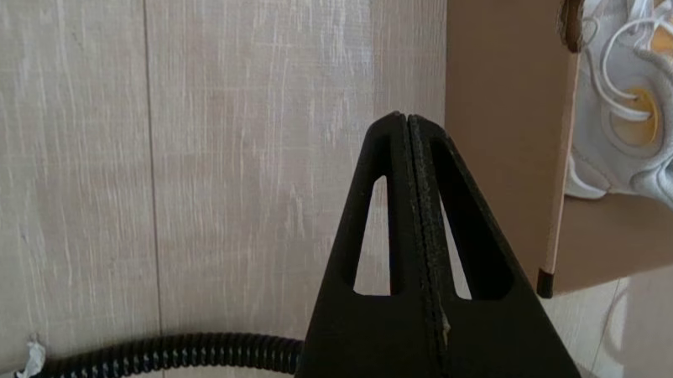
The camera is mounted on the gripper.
Input: Camera distance of the spot at (x=33, y=328) (cm)? Number only.
Output: 34.5
Input: Depth to the box wall seen at (x=506, y=58), please. Answer in cm. Number only.
Output: 29.1
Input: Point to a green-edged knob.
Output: Not in frame
